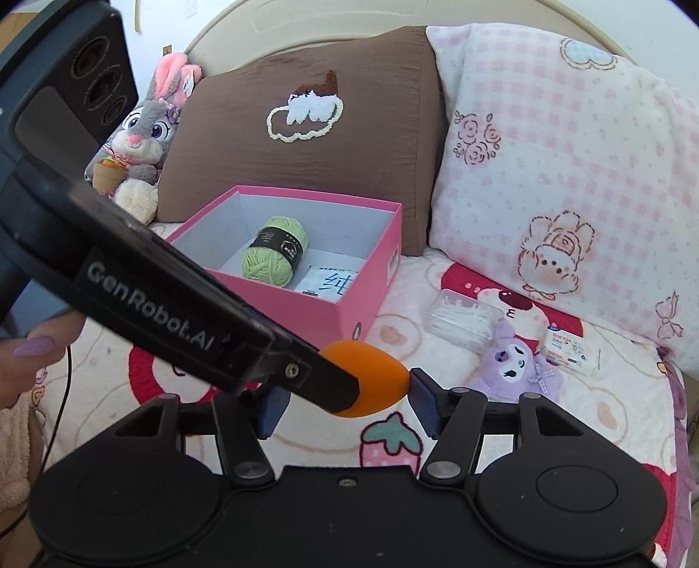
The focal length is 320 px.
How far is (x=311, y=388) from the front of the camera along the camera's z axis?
0.385 ft

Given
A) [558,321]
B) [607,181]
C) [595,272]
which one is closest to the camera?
[607,181]

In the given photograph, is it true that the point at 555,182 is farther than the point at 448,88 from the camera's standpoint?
No

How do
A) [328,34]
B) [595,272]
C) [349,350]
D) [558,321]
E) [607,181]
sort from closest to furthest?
[349,350] < [607,181] < [595,272] < [558,321] < [328,34]

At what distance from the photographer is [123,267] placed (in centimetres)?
5.5

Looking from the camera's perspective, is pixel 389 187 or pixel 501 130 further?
pixel 389 187

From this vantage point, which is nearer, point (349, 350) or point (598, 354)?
point (349, 350)

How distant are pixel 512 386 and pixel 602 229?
9.70 inches

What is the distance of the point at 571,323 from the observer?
15.08 inches

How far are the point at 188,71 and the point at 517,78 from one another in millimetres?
791

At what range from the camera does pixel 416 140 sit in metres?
0.414

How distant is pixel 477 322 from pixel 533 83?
0.314 meters

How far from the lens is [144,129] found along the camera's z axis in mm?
606

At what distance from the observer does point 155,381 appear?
1.158 feet

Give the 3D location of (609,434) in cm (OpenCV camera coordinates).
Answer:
(29.8, 14.9, 25.6)

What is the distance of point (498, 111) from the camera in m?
0.330

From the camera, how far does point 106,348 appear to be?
39.1cm

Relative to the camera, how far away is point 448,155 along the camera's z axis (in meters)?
0.417

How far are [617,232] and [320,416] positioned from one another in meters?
0.436

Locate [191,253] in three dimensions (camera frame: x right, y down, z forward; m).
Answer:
(-0.236, -0.075, 0.453)

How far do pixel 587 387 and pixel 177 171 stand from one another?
0.833 m

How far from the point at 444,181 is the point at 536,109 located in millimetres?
176

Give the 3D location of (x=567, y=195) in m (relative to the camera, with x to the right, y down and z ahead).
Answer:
(0.285, -0.139, 0.332)
